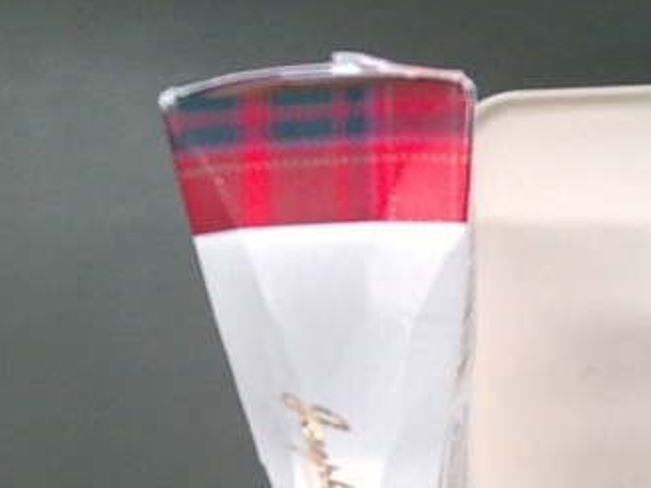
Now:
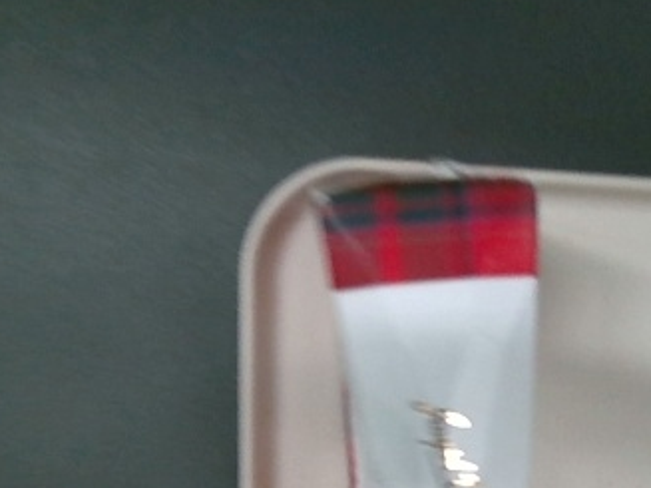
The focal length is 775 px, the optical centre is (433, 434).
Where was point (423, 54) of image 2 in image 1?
[538, 12]
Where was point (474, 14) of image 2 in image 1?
out of view
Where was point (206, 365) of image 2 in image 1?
hidden
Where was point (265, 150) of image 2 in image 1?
hidden
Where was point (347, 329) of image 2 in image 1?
moved
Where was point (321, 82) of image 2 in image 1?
[470, 40]
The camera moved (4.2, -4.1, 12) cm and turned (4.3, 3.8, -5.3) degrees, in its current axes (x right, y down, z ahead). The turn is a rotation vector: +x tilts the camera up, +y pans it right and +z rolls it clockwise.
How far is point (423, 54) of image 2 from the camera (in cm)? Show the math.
Match in image 1: (538, 12)
Lens distortion: small
Without the rotation = (538, 12) rotated by (-4.3, -3.8, 5.3) degrees = (517, 96)
Parallax in x = 517 - 423 = 94 px
Pixels from centre = 517 - 433 = 84 px
Depth = (focal length * move right - pixels from centre * move ahead) / parallax = (775 * 4.2 - 84 * 12) / 94 = (3255 - 1008) / 94 = 2247 / 94 = 23.9 cm
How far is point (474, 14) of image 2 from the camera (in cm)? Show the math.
Match in image 1: out of view, so can't triangulate
Depth by eye ~ 23.3 cm
